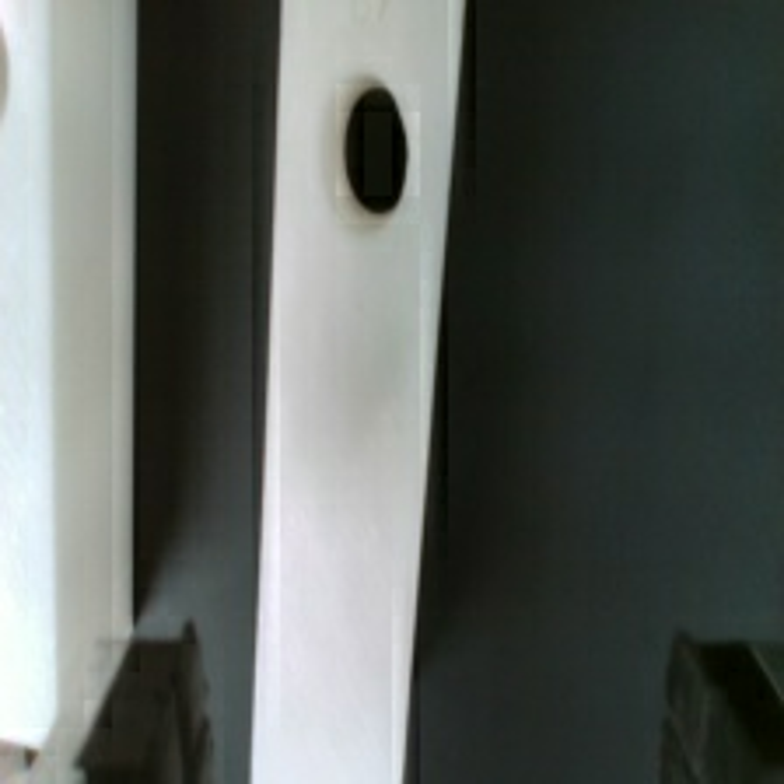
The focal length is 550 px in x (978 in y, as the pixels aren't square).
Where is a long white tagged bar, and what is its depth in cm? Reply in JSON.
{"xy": [355, 288], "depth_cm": 9.9}
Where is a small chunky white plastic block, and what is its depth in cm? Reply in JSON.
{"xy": [68, 68], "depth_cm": 10.5}
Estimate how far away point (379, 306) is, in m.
0.099
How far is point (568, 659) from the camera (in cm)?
13.8
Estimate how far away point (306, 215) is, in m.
0.098
